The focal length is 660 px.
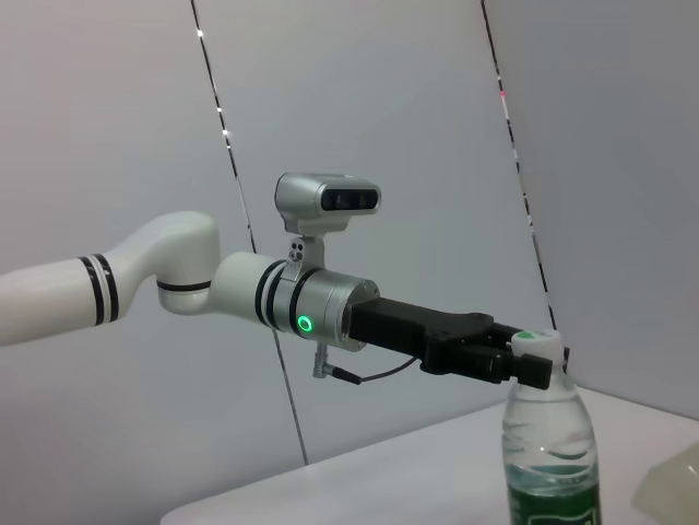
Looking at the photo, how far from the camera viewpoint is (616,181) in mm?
772

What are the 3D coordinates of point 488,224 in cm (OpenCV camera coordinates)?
(19.3, -5.8, 96.8)

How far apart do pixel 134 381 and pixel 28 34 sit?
45.5 centimetres

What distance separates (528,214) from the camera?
97.9 centimetres

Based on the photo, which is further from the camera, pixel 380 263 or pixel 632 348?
pixel 380 263

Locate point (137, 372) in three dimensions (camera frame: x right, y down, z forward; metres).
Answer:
(-0.285, 0.140, 0.863)

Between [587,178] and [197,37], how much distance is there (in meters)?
0.532

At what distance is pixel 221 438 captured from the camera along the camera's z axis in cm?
88.8

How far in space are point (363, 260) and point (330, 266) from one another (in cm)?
4.7

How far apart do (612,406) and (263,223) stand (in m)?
0.515

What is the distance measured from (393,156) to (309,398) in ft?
1.175

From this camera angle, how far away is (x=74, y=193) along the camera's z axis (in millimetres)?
845

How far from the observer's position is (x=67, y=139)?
84.1 cm

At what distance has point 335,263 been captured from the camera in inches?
36.30

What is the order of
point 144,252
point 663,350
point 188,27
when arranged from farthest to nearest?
point 188,27 → point 663,350 → point 144,252

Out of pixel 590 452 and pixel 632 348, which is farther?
pixel 632 348

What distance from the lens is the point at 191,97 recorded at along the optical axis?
0.873 meters

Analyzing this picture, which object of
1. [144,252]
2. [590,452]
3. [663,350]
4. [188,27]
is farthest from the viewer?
[188,27]

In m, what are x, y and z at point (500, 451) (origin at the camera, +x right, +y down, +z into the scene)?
(0.172, 0.224, 0.796)

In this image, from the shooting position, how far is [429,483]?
74.5 centimetres

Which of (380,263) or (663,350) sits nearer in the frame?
(663,350)

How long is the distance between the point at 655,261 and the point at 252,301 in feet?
1.513

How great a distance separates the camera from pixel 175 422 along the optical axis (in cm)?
87.4
